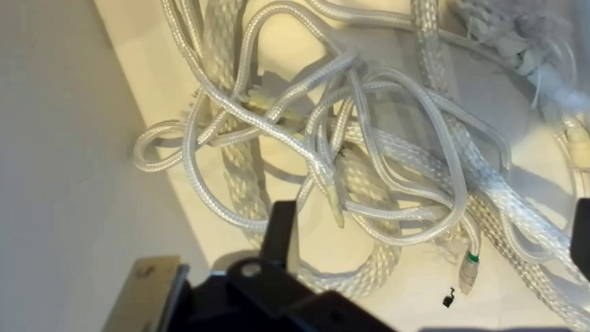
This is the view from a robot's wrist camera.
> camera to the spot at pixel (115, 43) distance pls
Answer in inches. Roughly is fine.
13 in
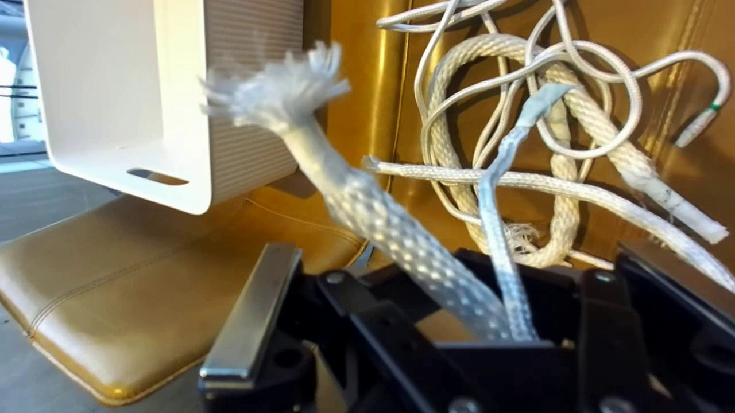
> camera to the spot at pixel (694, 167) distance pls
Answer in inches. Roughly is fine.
12 in
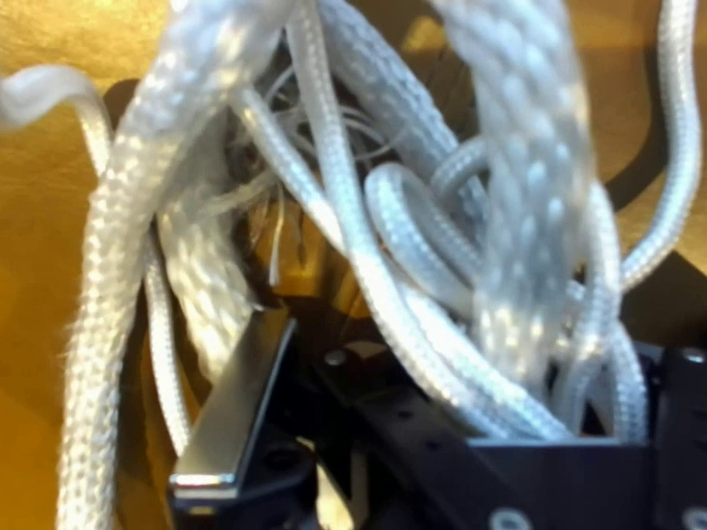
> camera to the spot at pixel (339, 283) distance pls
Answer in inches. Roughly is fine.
6 in
